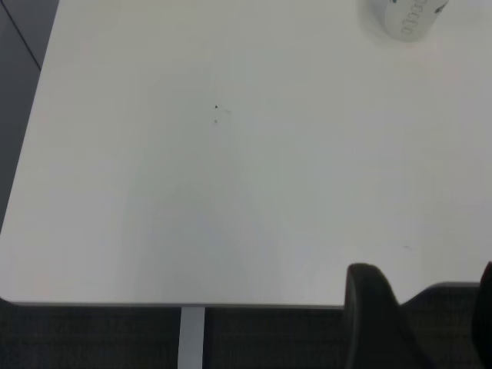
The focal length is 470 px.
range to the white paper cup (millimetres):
578
